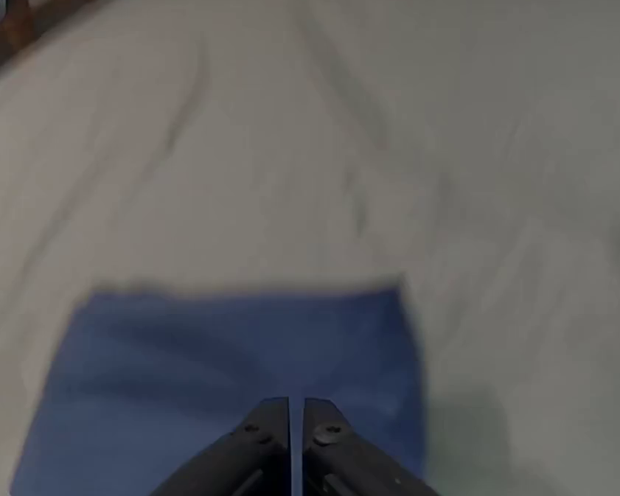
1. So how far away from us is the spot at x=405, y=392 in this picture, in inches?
8 inches.
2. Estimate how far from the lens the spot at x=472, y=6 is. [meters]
0.44 meters.
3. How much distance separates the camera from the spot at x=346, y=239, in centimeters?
27 centimeters.
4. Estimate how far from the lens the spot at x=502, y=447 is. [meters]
0.18 meters.
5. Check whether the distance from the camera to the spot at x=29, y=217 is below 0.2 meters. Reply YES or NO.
NO.
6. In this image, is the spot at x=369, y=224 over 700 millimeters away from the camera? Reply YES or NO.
NO.
